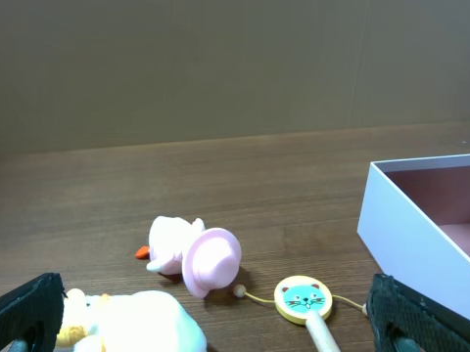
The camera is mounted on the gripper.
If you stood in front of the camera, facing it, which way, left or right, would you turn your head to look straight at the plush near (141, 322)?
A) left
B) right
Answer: B)
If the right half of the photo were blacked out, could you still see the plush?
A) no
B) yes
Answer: B)
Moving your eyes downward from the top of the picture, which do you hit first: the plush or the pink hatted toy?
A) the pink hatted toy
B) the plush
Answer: A)
